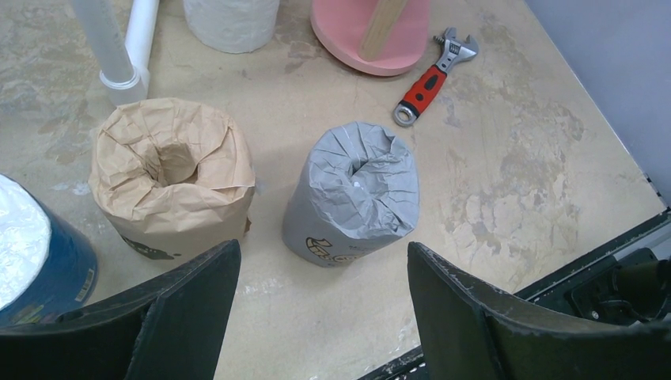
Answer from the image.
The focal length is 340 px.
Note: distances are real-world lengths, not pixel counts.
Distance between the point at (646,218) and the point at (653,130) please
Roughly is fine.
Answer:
approx. 18 centimeters
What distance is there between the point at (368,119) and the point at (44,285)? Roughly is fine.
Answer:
approx. 37 centimeters
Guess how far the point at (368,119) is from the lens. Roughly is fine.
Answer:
approx. 46 centimeters
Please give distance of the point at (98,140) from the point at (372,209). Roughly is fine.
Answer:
approx. 19 centimeters
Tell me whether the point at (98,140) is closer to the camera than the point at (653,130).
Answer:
yes
